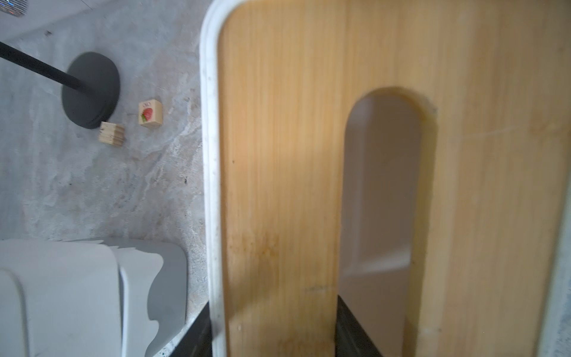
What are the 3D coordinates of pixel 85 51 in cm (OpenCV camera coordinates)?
(-33.7, -22.7, 35.2)

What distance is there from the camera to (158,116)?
289 millimetres

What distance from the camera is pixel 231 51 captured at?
6.6 centimetres

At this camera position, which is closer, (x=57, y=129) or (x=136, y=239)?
(x=136, y=239)

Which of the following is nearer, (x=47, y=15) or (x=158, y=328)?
(x=158, y=328)

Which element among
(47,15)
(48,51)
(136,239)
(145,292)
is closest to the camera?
(145,292)

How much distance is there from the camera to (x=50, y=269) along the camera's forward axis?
151 mm

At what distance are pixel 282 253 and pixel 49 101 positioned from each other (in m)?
0.546

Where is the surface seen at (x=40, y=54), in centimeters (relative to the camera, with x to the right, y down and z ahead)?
(-45.1, -24.2, 38.3)

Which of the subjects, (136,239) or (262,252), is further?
(136,239)

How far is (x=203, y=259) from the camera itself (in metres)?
0.268

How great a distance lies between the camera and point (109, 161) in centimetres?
32.5

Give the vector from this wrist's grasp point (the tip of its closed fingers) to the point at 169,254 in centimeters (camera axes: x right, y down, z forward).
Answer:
(-13.4, 2.6, 15.6)

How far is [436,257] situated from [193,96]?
1.020 feet

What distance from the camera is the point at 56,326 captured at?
14.4cm

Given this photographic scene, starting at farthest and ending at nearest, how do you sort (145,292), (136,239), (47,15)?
(47,15), (136,239), (145,292)

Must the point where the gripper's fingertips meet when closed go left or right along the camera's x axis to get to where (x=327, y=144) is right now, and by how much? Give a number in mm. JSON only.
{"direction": "right", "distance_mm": 17}

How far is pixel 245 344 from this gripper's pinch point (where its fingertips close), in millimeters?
22

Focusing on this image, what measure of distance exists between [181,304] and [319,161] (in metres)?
0.277

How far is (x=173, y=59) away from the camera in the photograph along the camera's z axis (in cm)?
29.8

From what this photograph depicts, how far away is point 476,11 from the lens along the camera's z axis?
6.6 cm

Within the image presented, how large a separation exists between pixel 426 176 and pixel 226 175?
75mm

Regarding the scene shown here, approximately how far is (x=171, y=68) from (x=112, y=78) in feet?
0.339

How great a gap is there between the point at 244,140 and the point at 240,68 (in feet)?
0.072

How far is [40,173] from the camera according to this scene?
1.224ft

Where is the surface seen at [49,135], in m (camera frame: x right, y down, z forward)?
(-0.420, -0.094, 0.370)

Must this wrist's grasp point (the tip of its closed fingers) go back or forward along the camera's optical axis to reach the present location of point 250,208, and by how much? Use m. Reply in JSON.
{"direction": "back", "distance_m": 0.021}
